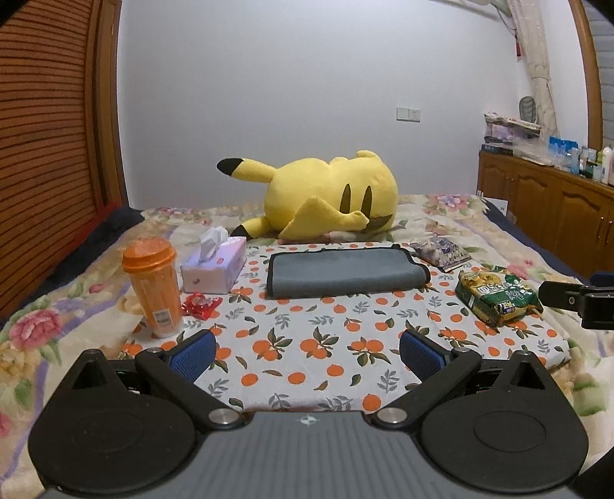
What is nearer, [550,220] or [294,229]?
[294,229]

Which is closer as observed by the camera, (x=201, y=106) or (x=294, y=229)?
(x=294, y=229)

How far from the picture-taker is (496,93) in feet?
5.060

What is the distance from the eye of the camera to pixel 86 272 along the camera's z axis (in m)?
0.548

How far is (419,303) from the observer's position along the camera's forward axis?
471 millimetres

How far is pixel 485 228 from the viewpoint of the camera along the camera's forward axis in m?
0.882

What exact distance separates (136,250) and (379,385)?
14.44 inches

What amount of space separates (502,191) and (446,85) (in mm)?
842

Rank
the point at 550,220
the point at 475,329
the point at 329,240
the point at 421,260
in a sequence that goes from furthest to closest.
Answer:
the point at 550,220, the point at 329,240, the point at 421,260, the point at 475,329

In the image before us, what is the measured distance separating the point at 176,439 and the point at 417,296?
1.629 feet

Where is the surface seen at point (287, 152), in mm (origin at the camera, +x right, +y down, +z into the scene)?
(-144, -729, 1741)

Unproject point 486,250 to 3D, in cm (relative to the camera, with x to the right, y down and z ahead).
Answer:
(50.1, -4.5, 70.2)

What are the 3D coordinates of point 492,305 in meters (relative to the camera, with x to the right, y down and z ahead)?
(0.295, 0.064, 0.393)

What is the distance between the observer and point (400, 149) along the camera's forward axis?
176.1cm

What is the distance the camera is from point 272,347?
384 millimetres

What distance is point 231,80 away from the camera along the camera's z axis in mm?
1498

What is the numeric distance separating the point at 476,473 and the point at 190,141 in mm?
2008

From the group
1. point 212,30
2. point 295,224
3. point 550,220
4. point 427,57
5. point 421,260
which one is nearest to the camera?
point 421,260

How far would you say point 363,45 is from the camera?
1.435m

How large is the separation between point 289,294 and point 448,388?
0.433 metres

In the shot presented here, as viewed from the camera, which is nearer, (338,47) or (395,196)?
(395,196)

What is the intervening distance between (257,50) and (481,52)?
1.642 metres

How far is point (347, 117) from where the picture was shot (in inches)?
65.24
